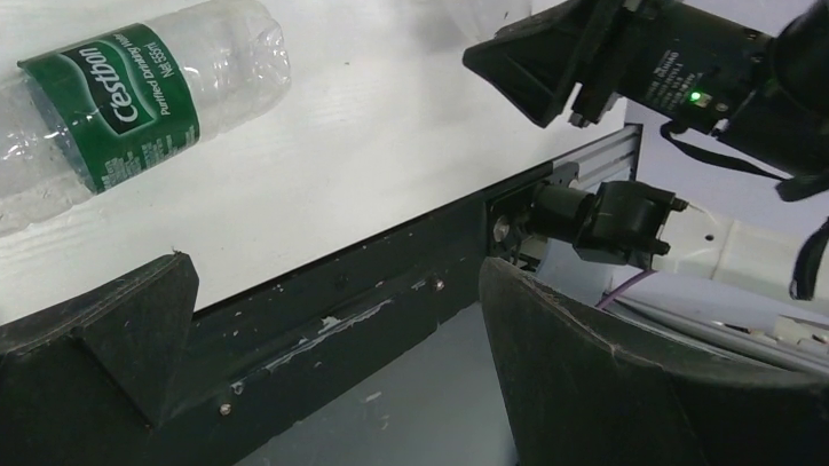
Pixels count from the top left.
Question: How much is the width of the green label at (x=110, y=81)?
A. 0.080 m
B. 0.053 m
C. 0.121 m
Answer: B. 0.053 m

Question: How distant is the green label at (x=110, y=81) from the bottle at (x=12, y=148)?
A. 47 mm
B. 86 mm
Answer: A. 47 mm

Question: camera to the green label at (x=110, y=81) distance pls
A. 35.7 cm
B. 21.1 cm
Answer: B. 21.1 cm

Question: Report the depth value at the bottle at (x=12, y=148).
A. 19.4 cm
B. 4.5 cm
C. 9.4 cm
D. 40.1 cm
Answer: A. 19.4 cm

